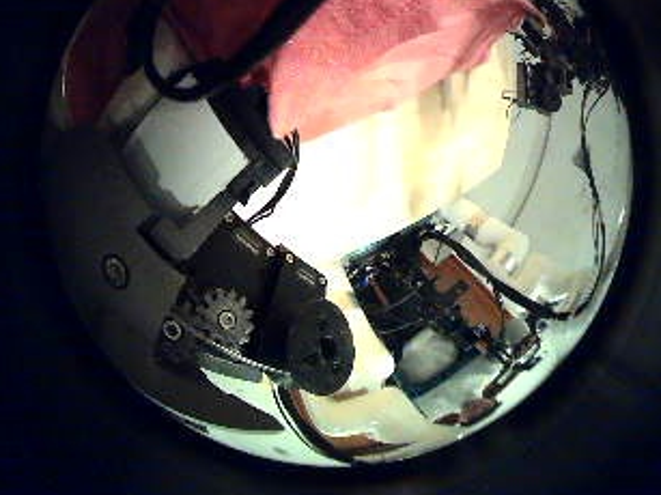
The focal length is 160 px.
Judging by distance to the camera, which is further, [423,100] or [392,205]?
[392,205]

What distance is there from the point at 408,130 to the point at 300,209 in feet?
0.747

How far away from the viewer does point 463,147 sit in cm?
27.2

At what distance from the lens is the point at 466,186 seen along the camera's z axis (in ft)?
1.293

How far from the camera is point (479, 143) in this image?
11.04 inches

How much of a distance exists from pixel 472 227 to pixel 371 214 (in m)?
0.332

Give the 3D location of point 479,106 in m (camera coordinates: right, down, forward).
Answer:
(0.374, -0.280, 0.192)

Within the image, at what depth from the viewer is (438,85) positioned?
144 millimetres

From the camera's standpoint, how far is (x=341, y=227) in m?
0.324

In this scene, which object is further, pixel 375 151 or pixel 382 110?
pixel 375 151

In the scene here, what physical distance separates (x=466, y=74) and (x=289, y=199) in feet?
1.434

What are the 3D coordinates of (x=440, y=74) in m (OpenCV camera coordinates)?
(0.189, -0.250, 0.121)

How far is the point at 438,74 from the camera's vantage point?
12.1cm

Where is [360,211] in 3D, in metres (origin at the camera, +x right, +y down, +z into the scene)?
(0.058, -0.065, 0.309)

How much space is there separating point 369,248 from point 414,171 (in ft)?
0.917

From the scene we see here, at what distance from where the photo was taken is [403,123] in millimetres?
191

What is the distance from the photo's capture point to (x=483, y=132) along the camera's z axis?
25.7cm

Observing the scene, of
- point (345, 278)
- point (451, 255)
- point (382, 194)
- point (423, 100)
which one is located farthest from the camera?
point (451, 255)

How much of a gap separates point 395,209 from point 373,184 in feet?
0.337

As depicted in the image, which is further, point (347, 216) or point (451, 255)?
point (451, 255)

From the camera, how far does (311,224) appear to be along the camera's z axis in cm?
29.6

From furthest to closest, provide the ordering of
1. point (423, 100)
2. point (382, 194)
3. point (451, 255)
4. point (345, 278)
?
1. point (451, 255)
2. point (345, 278)
3. point (382, 194)
4. point (423, 100)

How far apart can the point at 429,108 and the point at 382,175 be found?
153mm
